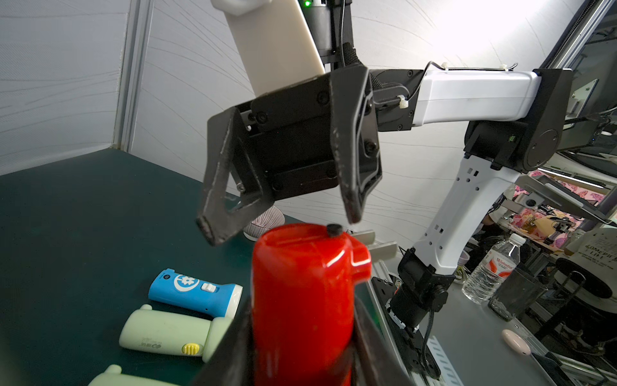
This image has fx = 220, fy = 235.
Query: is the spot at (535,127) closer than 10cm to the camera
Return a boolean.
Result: false
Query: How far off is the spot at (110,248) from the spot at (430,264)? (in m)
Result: Best guess: 0.527m.
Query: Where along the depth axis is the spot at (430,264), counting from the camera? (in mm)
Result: Maybe 372mm.
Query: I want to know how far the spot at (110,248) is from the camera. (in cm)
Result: I'd say 34.2cm.
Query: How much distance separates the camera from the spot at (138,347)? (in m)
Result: Its depth is about 0.239m.
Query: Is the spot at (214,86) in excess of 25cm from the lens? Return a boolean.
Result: true
